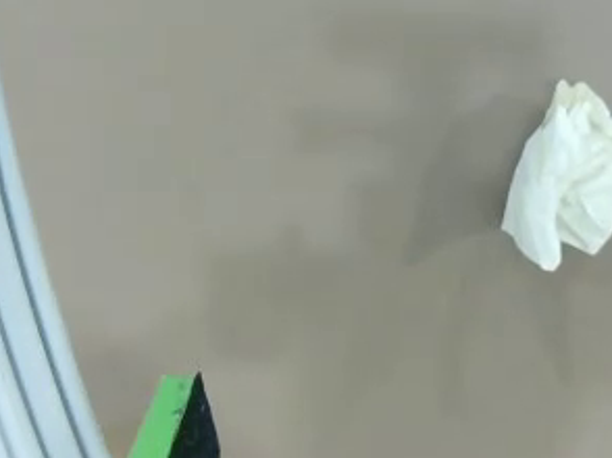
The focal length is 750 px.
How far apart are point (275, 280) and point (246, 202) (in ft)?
0.099

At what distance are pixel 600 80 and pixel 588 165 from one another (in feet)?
0.128

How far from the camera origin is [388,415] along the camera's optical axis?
10.89 inches

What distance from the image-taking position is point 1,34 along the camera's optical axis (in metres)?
0.291

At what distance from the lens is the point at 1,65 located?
0.957 feet

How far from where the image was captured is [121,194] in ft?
0.941

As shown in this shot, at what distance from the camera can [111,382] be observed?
0.970 ft

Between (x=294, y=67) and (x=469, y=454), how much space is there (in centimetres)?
15.8

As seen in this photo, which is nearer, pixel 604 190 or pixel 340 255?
pixel 604 190

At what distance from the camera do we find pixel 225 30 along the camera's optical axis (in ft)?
0.897

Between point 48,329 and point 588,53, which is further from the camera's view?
point 48,329

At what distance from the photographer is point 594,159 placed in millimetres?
234

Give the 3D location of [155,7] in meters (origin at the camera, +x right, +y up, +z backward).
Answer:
(-0.060, 0.083, -0.278)

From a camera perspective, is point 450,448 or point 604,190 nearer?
point 604,190

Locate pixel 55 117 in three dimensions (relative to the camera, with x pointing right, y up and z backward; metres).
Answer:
(-0.101, 0.042, -0.289)

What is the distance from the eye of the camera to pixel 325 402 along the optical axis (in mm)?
280

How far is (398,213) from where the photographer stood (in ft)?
0.881

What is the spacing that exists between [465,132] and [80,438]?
1.065 feet

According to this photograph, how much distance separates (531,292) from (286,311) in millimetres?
90

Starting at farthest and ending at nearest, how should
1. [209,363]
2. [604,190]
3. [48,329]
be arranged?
[48,329] > [209,363] > [604,190]

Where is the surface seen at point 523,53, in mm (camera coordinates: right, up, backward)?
(76, 62, -255)

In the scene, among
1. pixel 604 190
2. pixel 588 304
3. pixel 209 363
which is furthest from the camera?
pixel 209 363

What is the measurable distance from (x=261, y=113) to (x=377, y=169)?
0.047m
